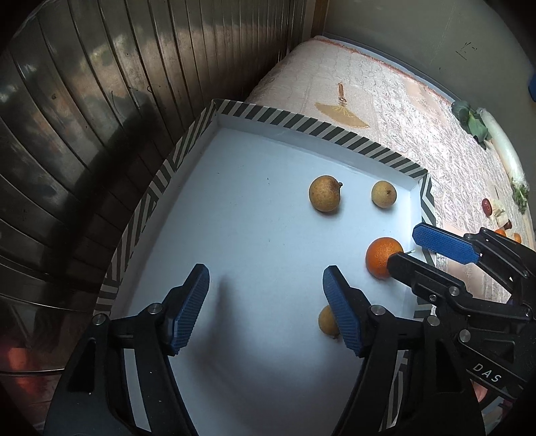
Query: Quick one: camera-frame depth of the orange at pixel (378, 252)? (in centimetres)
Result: About 13.1 cm from the camera.
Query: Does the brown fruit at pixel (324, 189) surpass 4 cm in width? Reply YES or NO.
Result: NO
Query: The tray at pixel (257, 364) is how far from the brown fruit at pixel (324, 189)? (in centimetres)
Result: Best guess: 13.6 cm.
